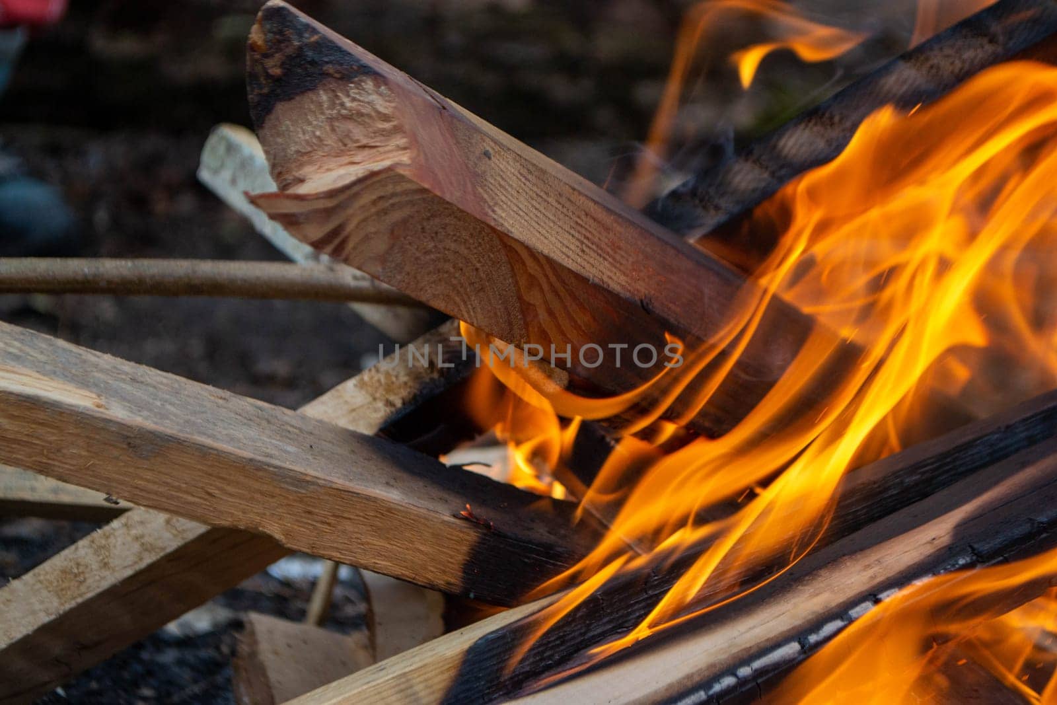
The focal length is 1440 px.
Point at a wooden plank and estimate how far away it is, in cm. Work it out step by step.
Position in the image: (251, 176)
Edge pixels: (206, 144), (413, 338)
Apparent size = √((413 - 206)² + (338 - 144)²) = 284 px
Real size ≈ 16.0 cm
Depth = focal length × real size / apparent size = 1440 × 16.0 / 284 = 81.1 cm
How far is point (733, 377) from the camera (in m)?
0.634
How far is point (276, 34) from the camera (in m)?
0.538
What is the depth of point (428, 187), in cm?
53.1
